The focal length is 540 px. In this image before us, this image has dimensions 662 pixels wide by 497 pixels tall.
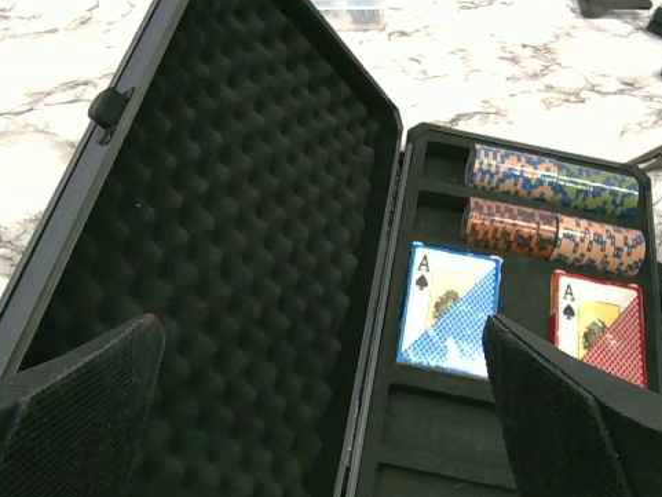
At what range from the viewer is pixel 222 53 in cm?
32.1

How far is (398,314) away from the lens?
37.6cm

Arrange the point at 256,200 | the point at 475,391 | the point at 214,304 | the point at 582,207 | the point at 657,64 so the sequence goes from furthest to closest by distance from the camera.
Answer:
the point at 657,64 > the point at 582,207 > the point at 475,391 > the point at 256,200 > the point at 214,304

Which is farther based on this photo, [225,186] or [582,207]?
[582,207]

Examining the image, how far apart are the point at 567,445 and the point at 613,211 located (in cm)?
38.2

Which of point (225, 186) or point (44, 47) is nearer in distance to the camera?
point (225, 186)

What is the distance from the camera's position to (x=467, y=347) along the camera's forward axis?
14.34 inches

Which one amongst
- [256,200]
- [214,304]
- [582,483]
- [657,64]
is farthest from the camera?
[657,64]

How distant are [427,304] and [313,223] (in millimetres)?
98

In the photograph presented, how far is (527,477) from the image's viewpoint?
0.12m

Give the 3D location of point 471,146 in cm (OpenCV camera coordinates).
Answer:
(11.6, -8.4, 44.5)

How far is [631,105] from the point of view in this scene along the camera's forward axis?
552 mm

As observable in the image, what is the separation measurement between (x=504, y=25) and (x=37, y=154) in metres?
0.49

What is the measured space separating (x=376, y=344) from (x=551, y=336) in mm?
124

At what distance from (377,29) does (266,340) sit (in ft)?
1.30

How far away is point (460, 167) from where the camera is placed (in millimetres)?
451

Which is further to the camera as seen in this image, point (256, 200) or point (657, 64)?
point (657, 64)

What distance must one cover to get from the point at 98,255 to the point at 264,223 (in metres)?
0.12

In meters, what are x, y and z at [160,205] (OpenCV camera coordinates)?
(-0.085, -0.021, 0.273)

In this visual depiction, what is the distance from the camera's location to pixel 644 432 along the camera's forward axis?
2.78 inches

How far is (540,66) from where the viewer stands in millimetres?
569

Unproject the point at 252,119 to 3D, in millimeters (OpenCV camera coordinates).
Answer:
(-49, -80, 338)

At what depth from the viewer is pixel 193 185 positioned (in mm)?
292
